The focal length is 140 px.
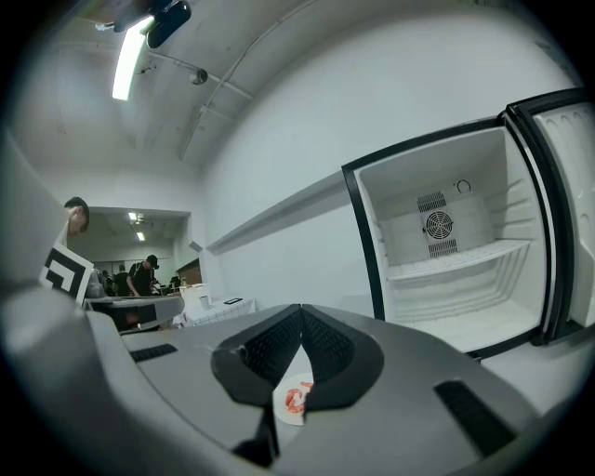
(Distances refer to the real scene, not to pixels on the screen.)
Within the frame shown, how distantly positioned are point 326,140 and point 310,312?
899mm

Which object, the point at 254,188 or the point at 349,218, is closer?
the point at 349,218

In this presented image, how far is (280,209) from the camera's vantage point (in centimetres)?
110.7

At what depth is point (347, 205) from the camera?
836mm

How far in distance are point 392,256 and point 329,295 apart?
2.058 ft

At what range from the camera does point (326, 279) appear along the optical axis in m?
0.920

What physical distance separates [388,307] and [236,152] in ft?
5.884

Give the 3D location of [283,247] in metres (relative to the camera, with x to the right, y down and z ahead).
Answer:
(-0.148, 0.096, 1.146)

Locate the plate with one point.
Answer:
[295, 399]

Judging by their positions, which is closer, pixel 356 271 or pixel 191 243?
pixel 356 271

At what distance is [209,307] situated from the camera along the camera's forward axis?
103.1 centimetres

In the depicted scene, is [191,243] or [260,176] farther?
[191,243]

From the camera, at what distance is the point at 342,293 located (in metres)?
0.854

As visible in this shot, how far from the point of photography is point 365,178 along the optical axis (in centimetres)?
27.6

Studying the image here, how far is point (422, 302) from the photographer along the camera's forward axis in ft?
1.080

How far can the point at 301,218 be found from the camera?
1035mm

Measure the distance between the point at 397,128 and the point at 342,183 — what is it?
43.9cm

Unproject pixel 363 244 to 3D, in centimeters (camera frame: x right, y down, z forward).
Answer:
(12.0, 1.7, 25.6)
